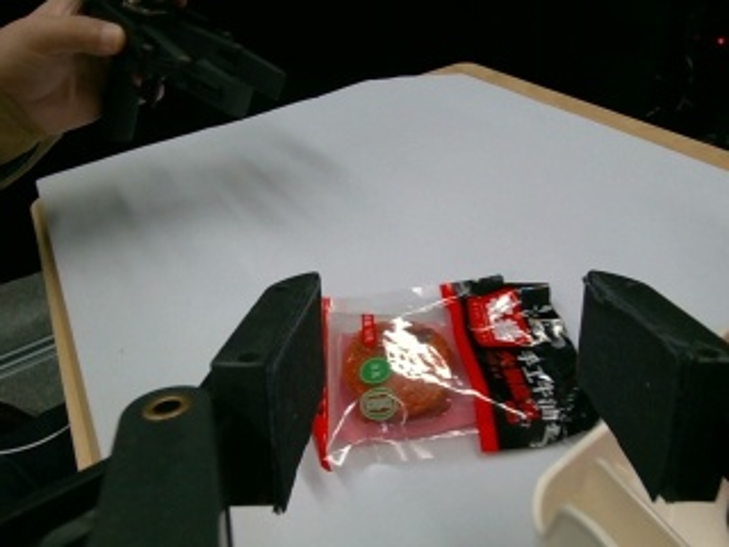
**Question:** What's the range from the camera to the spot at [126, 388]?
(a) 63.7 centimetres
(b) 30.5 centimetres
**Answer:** b

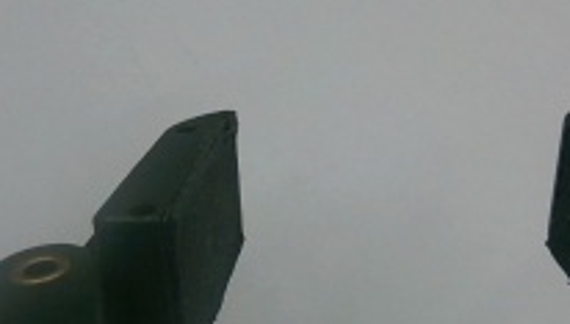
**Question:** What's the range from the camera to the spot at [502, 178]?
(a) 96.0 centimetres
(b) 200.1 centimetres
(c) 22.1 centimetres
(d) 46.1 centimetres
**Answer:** c

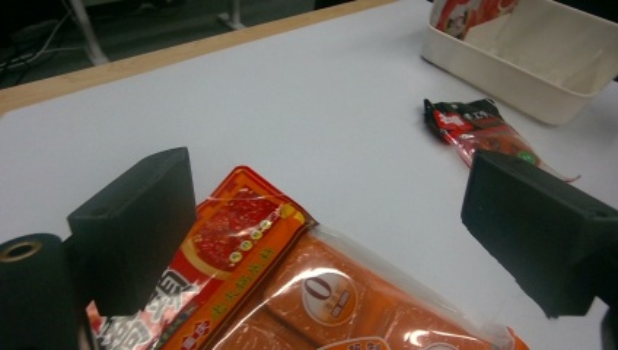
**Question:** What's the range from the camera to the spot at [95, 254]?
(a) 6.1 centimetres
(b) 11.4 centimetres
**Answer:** a

